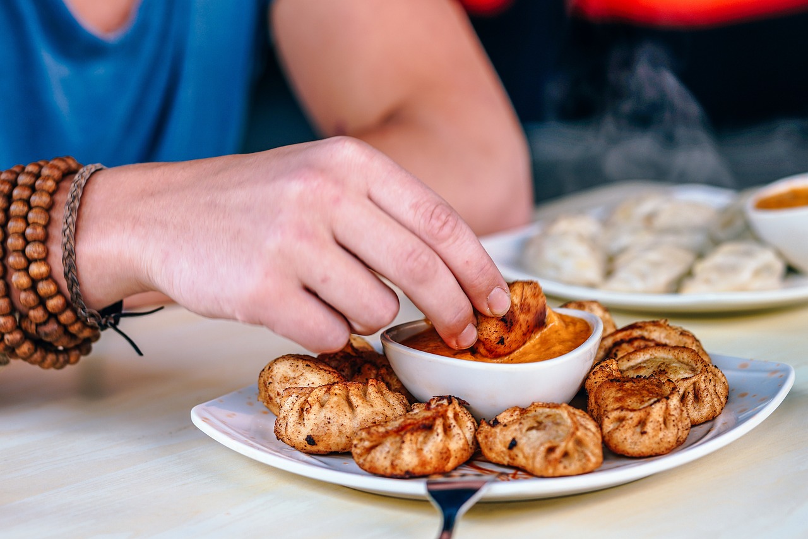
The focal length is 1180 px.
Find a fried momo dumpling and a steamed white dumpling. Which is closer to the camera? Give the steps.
Fried momo dumpling: at (334, 414), depth ≈ 49.5 cm
Steamed white dumpling: at (736, 268), depth ≈ 73.9 cm
Depths: 49.5 < 73.9
Answer: fried momo dumpling
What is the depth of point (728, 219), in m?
0.853
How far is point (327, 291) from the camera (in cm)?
49.8
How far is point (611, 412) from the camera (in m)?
0.481
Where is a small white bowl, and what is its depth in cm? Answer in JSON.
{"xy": [491, 376], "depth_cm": 49.9}
